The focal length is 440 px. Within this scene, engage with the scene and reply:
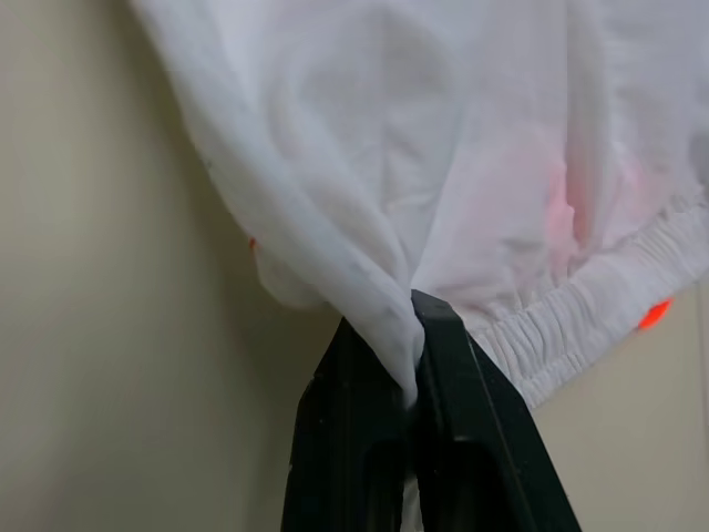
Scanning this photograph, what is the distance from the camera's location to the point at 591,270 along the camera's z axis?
0.384 feet

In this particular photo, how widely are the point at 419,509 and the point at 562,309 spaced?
0.065 m

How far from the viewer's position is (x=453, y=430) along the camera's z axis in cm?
5.8

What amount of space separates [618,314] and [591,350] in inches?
0.60

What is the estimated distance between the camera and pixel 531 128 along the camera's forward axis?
0.109 m

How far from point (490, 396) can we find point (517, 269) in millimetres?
49

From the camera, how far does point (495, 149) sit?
0.339ft

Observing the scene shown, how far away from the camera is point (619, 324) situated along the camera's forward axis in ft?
0.384

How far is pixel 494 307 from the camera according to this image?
10.1cm

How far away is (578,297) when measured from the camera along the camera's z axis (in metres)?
0.112

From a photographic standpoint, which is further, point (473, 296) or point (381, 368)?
point (473, 296)

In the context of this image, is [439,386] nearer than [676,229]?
Yes

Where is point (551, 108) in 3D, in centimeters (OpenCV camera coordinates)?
(5.2, -4.0, 11.3)

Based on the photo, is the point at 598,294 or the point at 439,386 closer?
the point at 439,386

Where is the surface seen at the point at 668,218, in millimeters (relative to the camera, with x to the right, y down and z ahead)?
(100, -14, 136)

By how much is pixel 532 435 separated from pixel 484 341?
0.129 ft

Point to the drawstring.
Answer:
(655, 315)

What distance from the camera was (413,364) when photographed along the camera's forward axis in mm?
65
